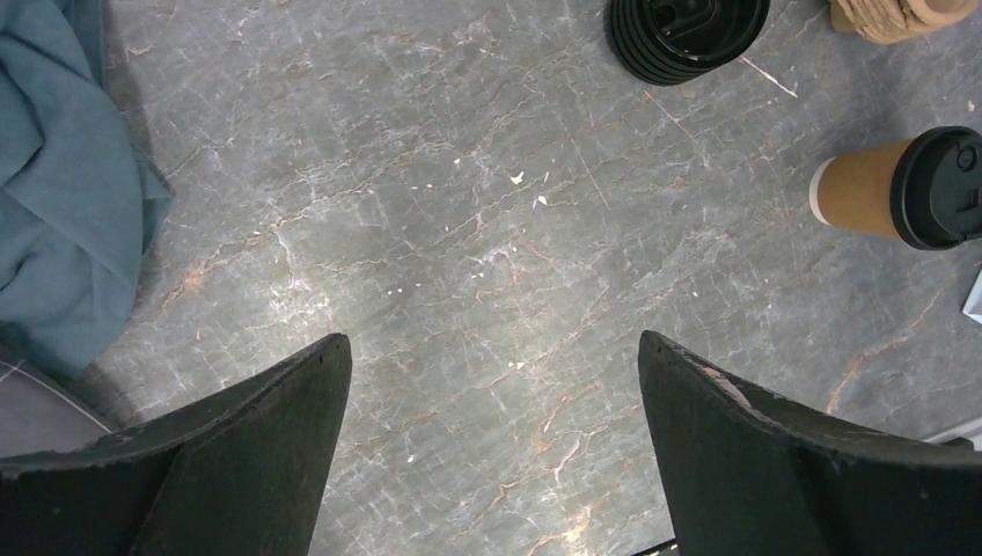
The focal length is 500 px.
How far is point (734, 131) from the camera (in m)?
0.410
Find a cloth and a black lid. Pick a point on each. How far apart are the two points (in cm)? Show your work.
Cloth: pixel (83, 196), depth ≈ 27.0 cm
Black lid: pixel (936, 194), depth ≈ 34.0 cm
Offset in the image plane ≈ 52.6 cm
Depth offset = 34.0 − 27.0 = 7.0 cm
Total distance = √(offset in the image plane² + depth offset²) = √(52.6² + 7.0²) = 53.1 cm
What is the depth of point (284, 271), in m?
0.341
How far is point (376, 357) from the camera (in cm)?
36.6
